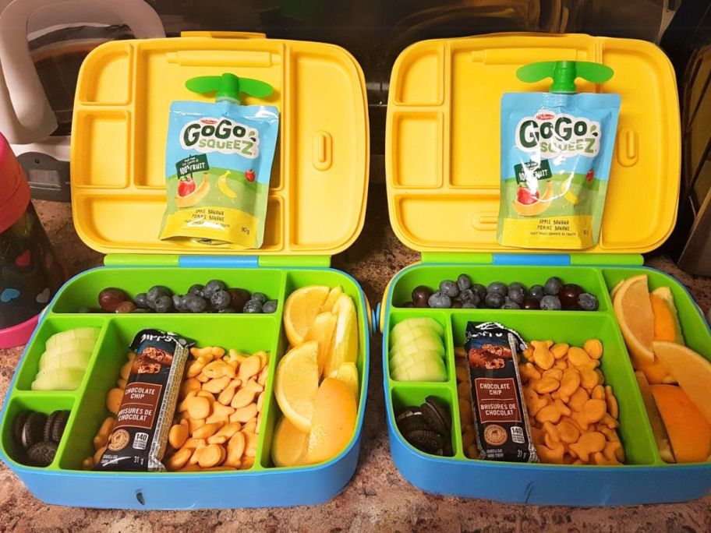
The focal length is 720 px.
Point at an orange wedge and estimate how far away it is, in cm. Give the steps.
Pixel: (636, 319)
Edge pixels: (630, 277), (642, 365)
Size in pixels = √((642 − 630)² + (365 − 277)²) = 89 px
Real size ≈ 6.1 cm
Distance from the camera = focal length × real size ÷ size in pixels = 720 × 6.1 ÷ 89 = 49.3 cm
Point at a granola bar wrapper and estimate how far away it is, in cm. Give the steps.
Pixel: (146, 403)
Edge pixels: (126, 470), (168, 333)
Size in pixels = √((168 − 126)² + (470 − 333)²) = 143 px
Real size ≈ 9.2 cm
Distance from the camera = focal length × real size ÷ size in pixels = 720 × 9.2 ÷ 143 = 46.3 cm
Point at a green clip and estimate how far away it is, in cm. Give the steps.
Pixel: (564, 73)
Edge pixels: (516, 74), (613, 73)
Size in pixels = √((613 − 516)² + (74 − 73)²) = 97 px
Real size ≈ 6.8 cm
Distance from the camera = focal length × real size ÷ size in pixels = 720 × 6.8 ÷ 97 = 50.5 cm
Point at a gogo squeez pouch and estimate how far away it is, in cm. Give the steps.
Pixel: (556, 157)
Edge pixels: (543, 246), (570, 61)
Size in pixels = √((570 − 543)² + (246 − 61)²) = 187 px
Real size ≈ 13.4 cm
Distance from the camera = focal length × real size ÷ size in pixels = 720 × 13.4 ÷ 187 = 51.6 cm
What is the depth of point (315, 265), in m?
0.53
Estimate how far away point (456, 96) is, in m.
0.53
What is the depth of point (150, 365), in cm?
47.3
